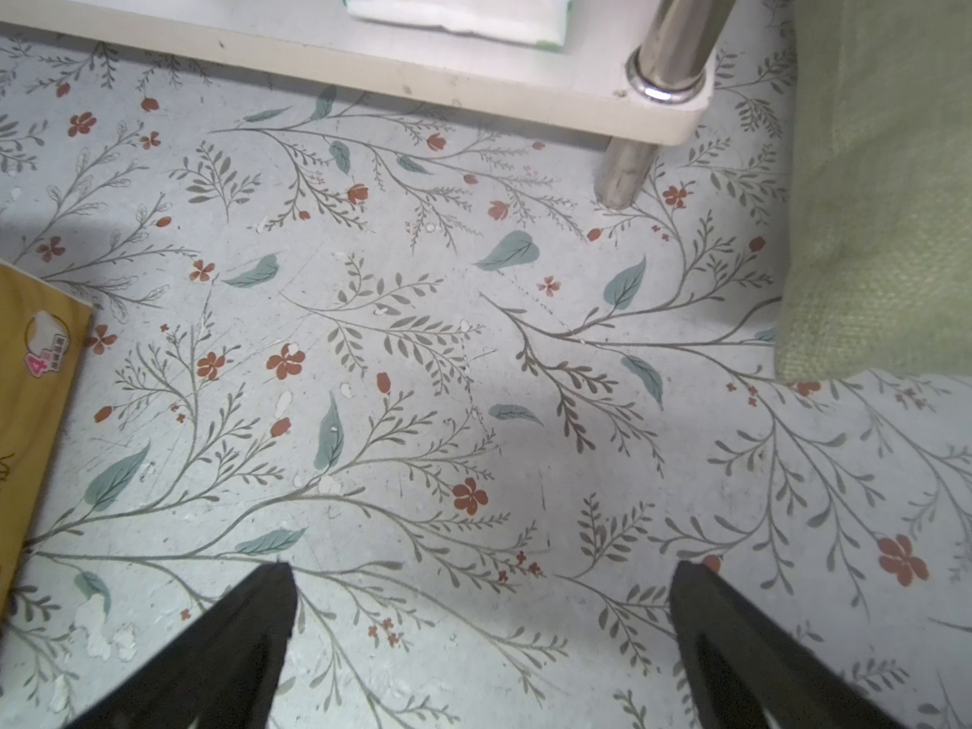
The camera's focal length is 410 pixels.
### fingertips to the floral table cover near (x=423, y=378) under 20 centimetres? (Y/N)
Y

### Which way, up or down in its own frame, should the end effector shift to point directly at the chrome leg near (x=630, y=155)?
up

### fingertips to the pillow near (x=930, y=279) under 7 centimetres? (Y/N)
N

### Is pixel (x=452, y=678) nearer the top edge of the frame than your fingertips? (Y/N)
N

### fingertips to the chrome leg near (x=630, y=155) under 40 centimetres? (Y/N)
Y

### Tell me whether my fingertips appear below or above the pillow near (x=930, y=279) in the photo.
below

